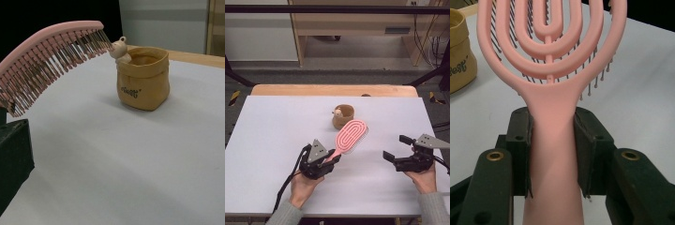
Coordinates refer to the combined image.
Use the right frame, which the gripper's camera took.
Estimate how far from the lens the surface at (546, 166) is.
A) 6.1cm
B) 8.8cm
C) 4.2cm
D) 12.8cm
B
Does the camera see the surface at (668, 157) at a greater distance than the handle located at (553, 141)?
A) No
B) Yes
B
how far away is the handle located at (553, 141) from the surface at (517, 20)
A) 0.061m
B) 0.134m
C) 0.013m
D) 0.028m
A
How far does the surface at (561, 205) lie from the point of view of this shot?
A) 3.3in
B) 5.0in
A
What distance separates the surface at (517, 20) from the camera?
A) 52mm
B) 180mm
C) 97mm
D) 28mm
C
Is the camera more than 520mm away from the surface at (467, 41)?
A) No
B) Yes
A
